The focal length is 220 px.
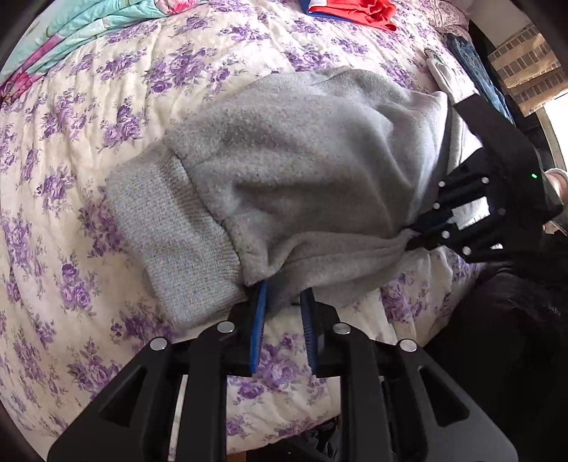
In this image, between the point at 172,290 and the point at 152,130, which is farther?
the point at 152,130

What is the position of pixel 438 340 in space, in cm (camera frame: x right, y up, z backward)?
(19.7, -13.5, -19.8)

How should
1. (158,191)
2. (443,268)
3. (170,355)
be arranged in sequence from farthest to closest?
(443,268), (158,191), (170,355)

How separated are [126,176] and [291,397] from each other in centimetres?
19.9

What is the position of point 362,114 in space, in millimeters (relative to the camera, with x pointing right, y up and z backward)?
(62, 91, -142)

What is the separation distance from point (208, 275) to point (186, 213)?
3.5 cm

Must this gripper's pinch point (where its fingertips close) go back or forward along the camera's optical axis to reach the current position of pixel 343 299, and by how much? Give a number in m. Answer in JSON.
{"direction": "forward", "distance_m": 0.029}

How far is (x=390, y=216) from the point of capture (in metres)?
0.168

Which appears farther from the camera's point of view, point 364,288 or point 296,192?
point 364,288

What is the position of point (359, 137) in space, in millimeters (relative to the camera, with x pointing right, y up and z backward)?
(56, 69, -141)

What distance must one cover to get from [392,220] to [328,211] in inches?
2.73

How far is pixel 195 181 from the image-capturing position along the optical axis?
0.337ft

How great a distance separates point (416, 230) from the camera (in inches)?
6.90

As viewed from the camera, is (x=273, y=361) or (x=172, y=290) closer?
(x=172, y=290)

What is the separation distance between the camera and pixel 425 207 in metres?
0.188

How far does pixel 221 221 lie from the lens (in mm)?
112

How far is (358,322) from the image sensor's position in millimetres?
165

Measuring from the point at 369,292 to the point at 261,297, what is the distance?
0.355 ft

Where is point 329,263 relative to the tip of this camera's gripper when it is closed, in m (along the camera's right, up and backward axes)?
(0.032, 0.015, -0.012)

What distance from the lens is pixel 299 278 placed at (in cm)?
13.3

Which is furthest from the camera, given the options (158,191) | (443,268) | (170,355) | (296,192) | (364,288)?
(443,268)

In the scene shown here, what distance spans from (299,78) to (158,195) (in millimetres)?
152

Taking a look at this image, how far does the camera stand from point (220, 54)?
0.161 meters

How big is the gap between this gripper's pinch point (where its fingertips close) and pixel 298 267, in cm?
1.8

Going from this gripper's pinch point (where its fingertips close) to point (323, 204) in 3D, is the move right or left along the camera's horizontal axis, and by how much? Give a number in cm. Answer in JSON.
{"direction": "right", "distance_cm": 2.7}

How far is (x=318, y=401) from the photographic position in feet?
0.495

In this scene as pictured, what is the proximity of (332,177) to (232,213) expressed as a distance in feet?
0.212
